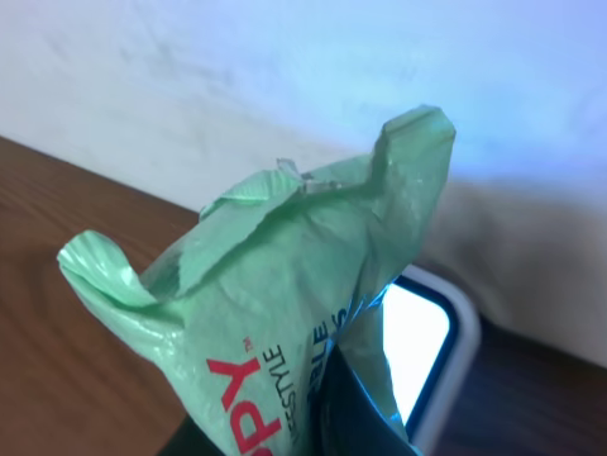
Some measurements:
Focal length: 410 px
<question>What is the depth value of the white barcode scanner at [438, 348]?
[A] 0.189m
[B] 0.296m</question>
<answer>[A]</answer>
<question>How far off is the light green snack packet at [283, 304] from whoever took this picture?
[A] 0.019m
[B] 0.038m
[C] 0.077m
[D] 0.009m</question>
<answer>[C]</answer>
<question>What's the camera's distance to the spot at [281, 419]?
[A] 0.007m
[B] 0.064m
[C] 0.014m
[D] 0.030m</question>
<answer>[B]</answer>
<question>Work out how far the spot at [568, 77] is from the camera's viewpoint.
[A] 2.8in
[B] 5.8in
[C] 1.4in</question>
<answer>[B]</answer>
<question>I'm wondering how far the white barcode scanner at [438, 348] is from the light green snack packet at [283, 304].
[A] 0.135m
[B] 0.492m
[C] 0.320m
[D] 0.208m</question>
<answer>[A]</answer>
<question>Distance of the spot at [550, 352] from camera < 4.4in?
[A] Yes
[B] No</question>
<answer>[B]</answer>
